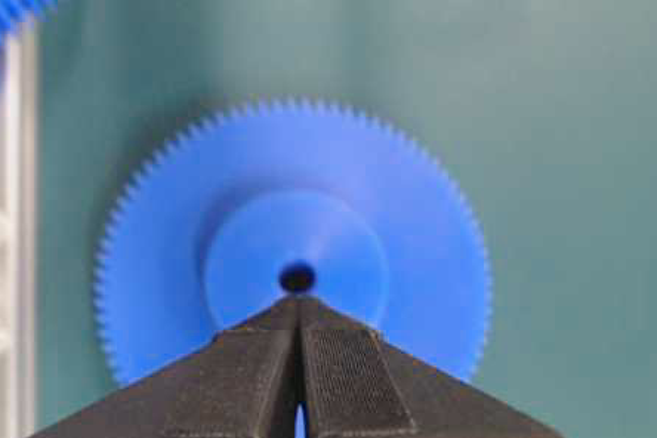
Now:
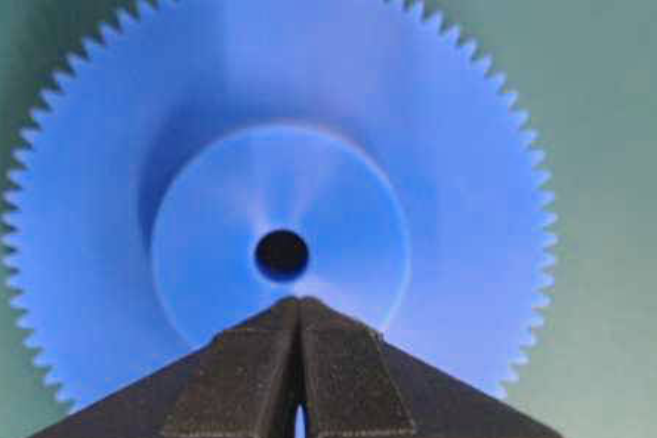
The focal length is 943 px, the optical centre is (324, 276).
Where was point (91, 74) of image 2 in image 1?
[166, 167]
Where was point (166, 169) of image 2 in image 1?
[215, 229]
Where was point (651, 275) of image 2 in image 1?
[572, 322]
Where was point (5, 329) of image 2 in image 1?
[83, 356]
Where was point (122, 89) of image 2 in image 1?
[187, 177]
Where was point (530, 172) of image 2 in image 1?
[474, 235]
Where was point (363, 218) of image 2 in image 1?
[355, 255]
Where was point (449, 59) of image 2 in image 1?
[413, 161]
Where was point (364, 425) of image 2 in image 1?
on the gripper
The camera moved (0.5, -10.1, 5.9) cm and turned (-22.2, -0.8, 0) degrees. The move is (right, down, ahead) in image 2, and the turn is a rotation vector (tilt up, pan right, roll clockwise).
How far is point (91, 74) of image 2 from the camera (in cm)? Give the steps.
In image 1: (166, 167)
Lens distortion: small
Corrected for the turn = (166, 167) rotated by (22.2, 0.8, 0) degrees = (160, -241)
Disparity in y = -241 - 74 = -315 px
Pixels from centre = -241 - 276 = -517 px
Depth = (focal length * move down - pixels from centre * move ahead) / disparity = (943 * (-10.1) - (-517) * 5.9) / (-315) = (-9524.3 - (-3050.3)) / (-315) = -6474 / (-315) = 20.6 cm
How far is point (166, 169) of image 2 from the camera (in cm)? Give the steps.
In image 1: (215, 229)
Lens distortion: small
Corrected for the turn = (215, 229) rotated by (22.2, 0.8, 0) degrees = (218, -164)
Disparity in y = -164 - 169 = -333 px
Pixels from centre = -164 - 276 = -440 px
Depth = (focal length * move down - pixels from centre * move ahead) / disparity = (943 * (-10.1) - (-440) * 5.9) / (-333) = (-9524.3 - (-2596)) / (-333) = -6928.3 / (-333) = 20.8 cm
